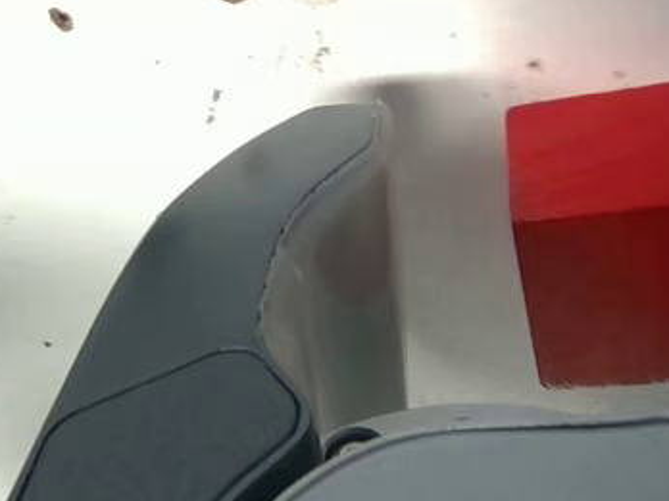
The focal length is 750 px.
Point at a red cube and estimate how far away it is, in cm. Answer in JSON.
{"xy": [641, 192], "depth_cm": 11.4}
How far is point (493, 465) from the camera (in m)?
0.06
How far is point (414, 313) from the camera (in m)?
0.18
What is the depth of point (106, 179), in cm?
17.4
